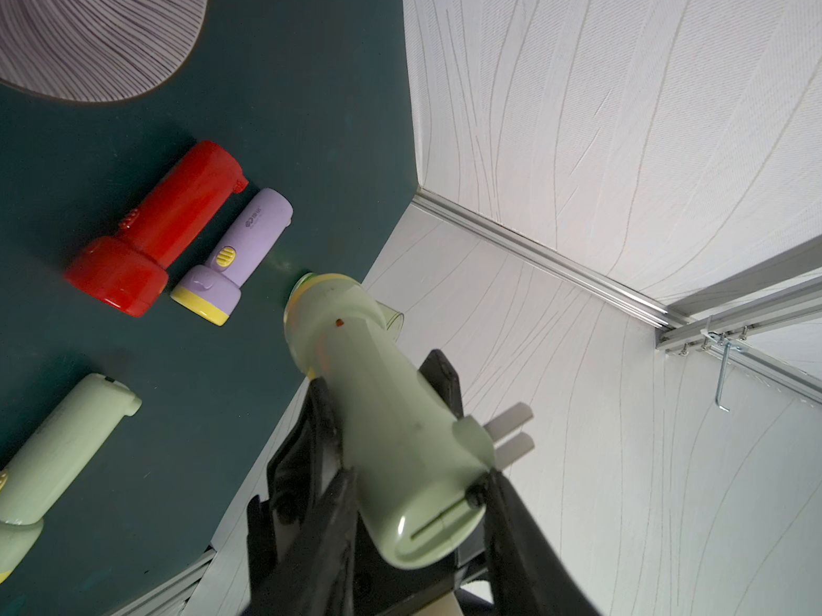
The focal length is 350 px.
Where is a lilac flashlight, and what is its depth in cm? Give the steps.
Pixel: (205, 293)
Edge pixels: (195, 312), (274, 190)
Span in pixels = √((274 - 195)² + (312 - 190)²) = 145 px
Physical span ≈ 11.8 cm
Distance from the camera = focal length × physical span / span in pixels = 350 × 11.8 / 145 = 28.5 cm
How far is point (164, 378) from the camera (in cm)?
32.7
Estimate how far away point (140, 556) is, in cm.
41.6
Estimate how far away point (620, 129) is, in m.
0.419
